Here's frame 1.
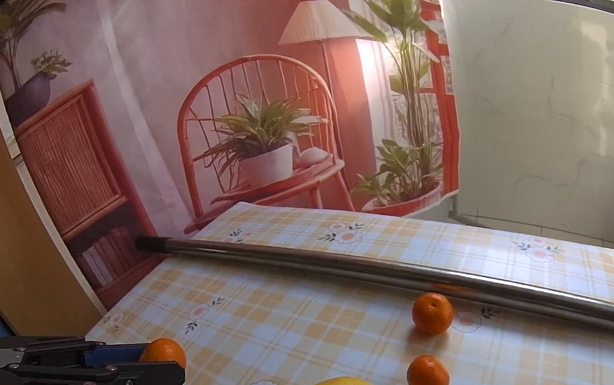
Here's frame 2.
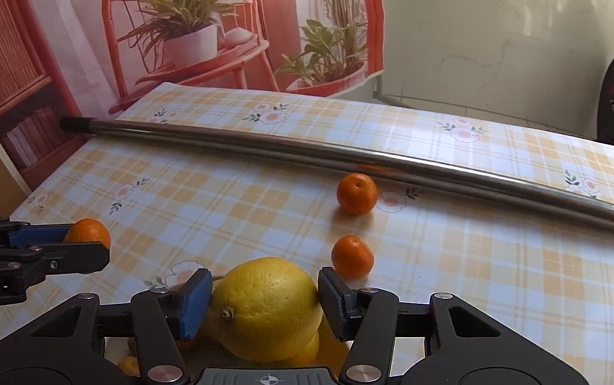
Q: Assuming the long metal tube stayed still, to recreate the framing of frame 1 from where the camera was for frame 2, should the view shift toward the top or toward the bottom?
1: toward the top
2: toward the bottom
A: 1
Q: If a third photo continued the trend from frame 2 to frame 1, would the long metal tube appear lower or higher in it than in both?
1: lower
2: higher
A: 1
